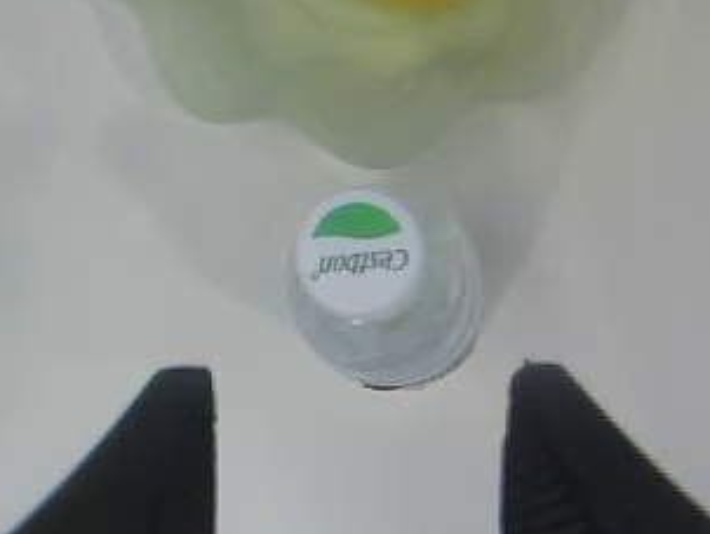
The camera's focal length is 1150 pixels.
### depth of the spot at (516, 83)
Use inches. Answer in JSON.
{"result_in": 16.5}

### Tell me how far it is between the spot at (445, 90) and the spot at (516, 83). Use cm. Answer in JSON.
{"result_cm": 2.8}

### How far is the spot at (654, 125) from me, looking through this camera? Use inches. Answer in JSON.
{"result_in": 17.9}

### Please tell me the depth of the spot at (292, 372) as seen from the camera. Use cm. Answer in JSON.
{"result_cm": 45.6}

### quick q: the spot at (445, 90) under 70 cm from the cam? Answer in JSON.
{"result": true}

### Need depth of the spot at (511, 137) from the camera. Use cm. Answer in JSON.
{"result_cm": 45.9}

